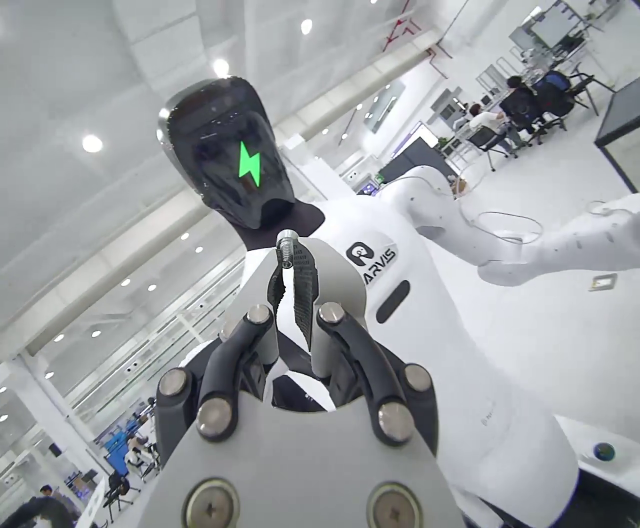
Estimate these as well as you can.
From the lens, the small threaded bolt at (284, 247) is about 0.13 metres away.
From the lens, point (138, 222) is about 4.20 metres away.
From the lens, point (91, 236) is about 4.03 metres away.
From the lens, point (536, 48) is about 3.73 metres away.
